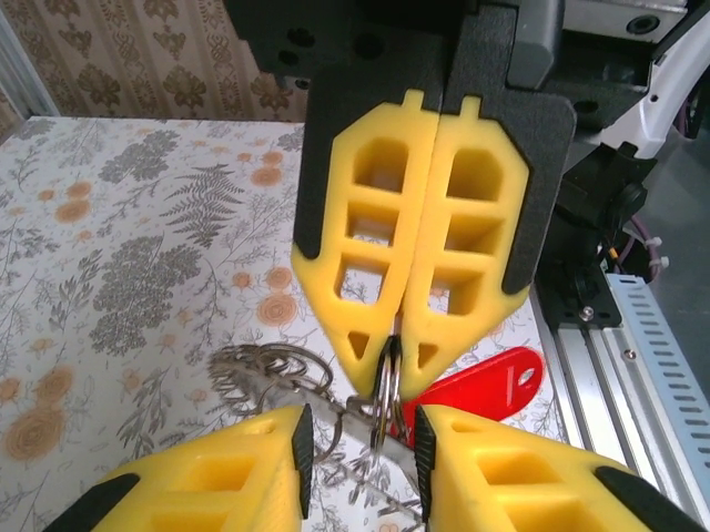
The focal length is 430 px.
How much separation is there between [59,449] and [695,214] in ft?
2.321

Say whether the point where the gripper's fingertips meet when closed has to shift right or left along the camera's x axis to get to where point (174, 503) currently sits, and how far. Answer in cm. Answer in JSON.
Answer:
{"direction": "left", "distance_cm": 2.7}

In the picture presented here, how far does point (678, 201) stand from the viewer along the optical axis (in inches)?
21.30

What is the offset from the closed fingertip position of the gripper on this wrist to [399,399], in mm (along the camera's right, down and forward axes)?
(7, -5, 2)

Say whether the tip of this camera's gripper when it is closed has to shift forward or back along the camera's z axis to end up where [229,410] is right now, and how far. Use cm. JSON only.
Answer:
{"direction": "forward", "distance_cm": 26.8}

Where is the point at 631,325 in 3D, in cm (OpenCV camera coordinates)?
(26.7, 5.7, 41.9)

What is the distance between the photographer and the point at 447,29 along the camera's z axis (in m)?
0.086

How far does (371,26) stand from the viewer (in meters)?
0.086

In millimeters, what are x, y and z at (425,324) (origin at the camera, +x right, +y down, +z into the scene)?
(14, 12, 92)

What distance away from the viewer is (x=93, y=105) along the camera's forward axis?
720 mm

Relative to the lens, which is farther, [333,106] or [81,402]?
[81,402]

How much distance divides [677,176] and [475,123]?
2.105 ft

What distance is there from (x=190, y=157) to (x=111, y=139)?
137 millimetres

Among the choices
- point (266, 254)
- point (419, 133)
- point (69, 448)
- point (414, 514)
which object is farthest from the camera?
point (266, 254)

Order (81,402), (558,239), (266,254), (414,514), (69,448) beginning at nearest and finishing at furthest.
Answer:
(414,514)
(69,448)
(81,402)
(558,239)
(266,254)

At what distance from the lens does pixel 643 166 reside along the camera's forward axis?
348mm

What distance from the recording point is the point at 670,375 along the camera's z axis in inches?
15.13

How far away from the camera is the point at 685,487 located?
0.323 m

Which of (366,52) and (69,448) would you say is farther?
(69,448)

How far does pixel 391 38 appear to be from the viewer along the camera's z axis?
0.085 meters

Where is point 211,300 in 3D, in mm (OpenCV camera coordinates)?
(-149, 35, 436)

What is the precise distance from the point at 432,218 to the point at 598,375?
38.0 centimetres

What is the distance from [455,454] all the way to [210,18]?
694mm

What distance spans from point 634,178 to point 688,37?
10.3 centimetres

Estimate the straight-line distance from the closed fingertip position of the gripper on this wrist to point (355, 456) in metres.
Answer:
0.269

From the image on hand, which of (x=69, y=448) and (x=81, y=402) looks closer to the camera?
(x=69, y=448)

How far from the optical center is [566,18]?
94 millimetres
